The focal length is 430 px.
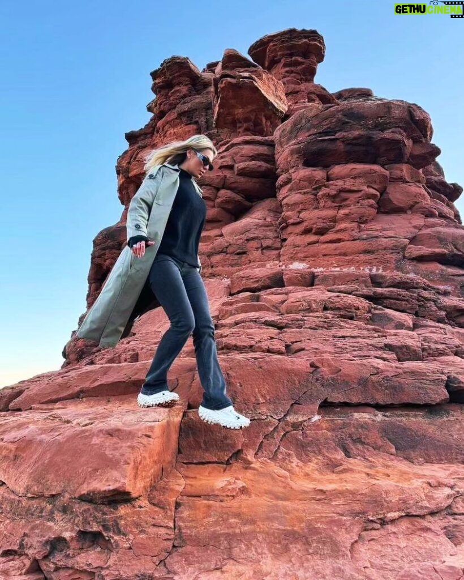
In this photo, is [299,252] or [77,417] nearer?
[77,417]

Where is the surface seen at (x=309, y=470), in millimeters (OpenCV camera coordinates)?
(728, 1693, 4023)

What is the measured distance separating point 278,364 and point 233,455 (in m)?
1.27

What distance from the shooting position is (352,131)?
34.2ft

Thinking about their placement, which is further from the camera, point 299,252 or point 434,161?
point 434,161

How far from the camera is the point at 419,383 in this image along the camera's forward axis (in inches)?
193

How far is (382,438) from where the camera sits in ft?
14.6

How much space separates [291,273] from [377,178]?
3.88 meters

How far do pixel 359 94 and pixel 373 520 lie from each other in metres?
23.9

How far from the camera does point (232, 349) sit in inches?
223

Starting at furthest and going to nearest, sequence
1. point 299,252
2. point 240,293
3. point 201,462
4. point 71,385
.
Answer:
1. point 299,252
2. point 240,293
3. point 71,385
4. point 201,462

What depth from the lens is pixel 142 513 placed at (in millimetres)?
3256

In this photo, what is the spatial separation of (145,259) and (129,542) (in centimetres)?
233

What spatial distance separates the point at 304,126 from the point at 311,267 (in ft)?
14.0

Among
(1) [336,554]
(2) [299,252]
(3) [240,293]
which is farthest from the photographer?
(2) [299,252]

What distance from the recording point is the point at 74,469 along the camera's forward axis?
3.39m

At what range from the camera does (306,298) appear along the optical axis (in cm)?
680

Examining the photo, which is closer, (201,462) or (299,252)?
(201,462)

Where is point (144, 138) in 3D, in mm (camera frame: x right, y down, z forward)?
(-4351, -7485, 21250)

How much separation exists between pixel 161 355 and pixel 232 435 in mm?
1064

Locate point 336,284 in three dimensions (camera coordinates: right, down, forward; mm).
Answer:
(1861, -105, 7617)

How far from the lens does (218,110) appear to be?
15078mm

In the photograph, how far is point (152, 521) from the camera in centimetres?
322
